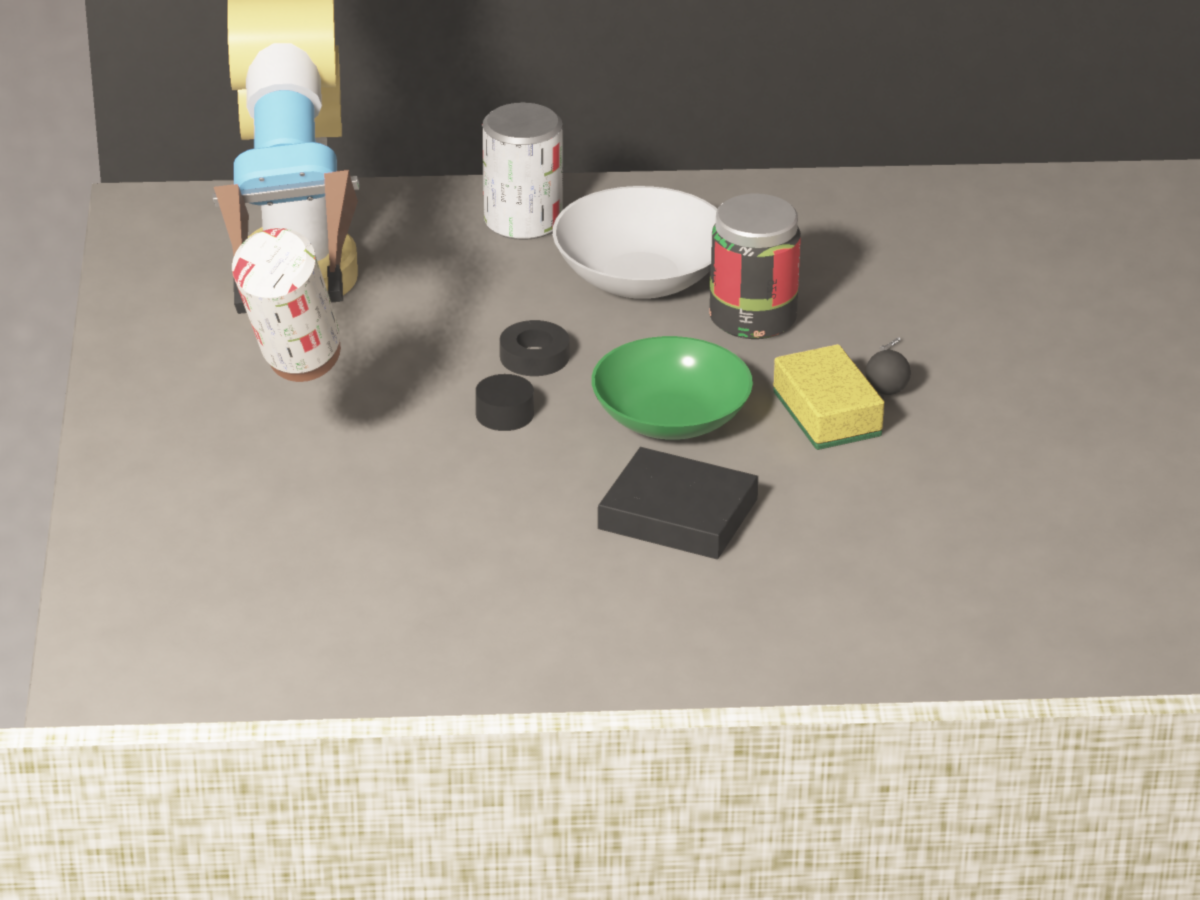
How far does the camera sit from the cylinder at (504,402)? [meters] -> 3.04
Tell me how far into the scene the bowl at (637,240) sits, measured from the camera. [meters] -> 3.29
how far away is the can at (522,170) from the camera in this shot
[meters] -> 3.26
Point (655,388) — depth? [meters] -> 3.09
